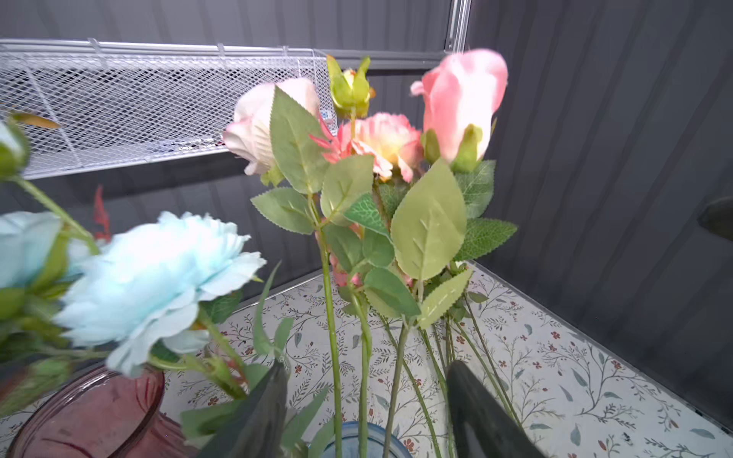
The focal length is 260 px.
**Question:** Vector, fingertips to the pale blue flowers, camera axes x right, y down, z forward, millimeters.
**Answer:** (-84, -30, 7)

